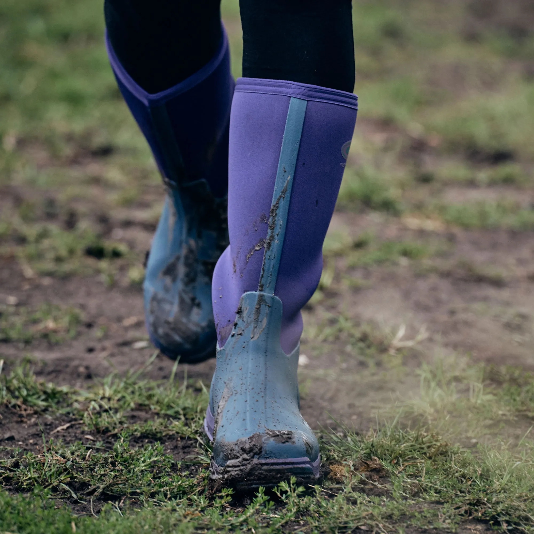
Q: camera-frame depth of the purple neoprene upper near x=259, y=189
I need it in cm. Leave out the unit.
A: 104.0
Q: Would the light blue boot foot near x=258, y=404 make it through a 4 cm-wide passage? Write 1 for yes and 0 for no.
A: 0
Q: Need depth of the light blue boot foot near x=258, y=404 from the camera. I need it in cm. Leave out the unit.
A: 102.3
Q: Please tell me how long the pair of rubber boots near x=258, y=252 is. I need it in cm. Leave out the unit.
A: 48.6
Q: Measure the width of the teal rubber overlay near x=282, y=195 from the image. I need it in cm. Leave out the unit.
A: 1.7
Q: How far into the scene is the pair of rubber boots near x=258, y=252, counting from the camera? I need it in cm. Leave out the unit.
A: 104.4
